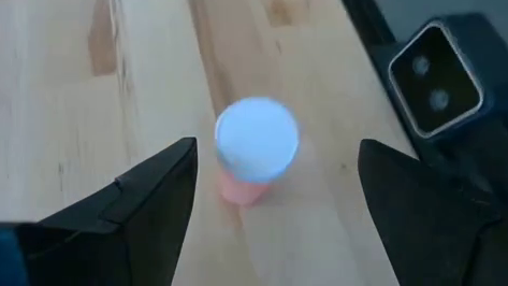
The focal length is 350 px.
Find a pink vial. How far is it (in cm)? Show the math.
Position in the image: (254, 148)
Opposite edges: (218, 154), (298, 146)
Size in the image = sqrt((298 - 218)^2 + (154 - 146)^2) = 80 px
Physical size: about 2.5 cm
Depth = focal length * physical size / size in the image = 350 * 2.5 / 80 = 10.9 cm
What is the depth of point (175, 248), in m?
0.084
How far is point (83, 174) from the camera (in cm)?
15.8
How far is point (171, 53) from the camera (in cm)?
19.1
